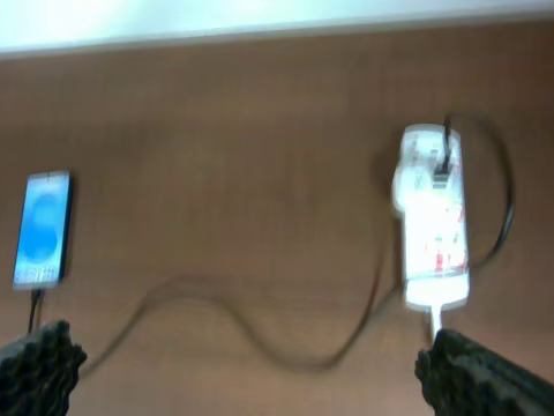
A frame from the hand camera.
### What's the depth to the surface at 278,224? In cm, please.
~49 cm

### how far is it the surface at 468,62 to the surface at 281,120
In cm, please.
~27 cm

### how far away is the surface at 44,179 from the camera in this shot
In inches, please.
~21 in

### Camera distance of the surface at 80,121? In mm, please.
~577 mm

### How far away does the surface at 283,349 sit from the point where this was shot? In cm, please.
~44 cm

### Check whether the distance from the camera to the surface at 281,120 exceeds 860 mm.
No

